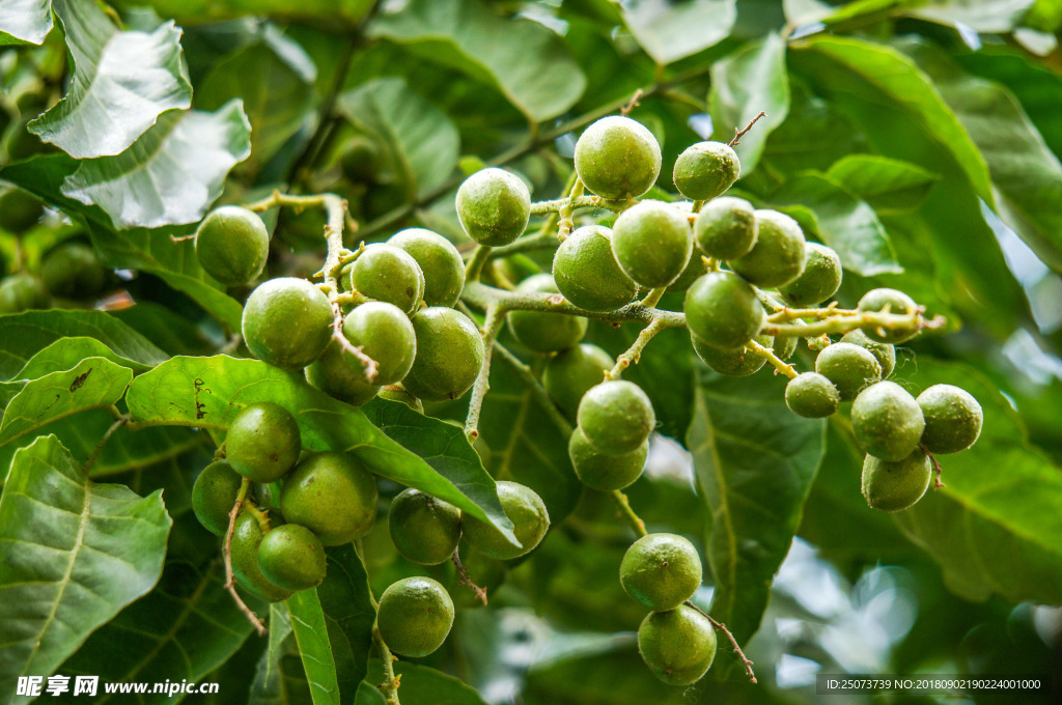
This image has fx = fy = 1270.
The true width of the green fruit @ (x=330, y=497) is 2 cm.
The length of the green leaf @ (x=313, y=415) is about 9 cm.
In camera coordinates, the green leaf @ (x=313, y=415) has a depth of 29 cm.
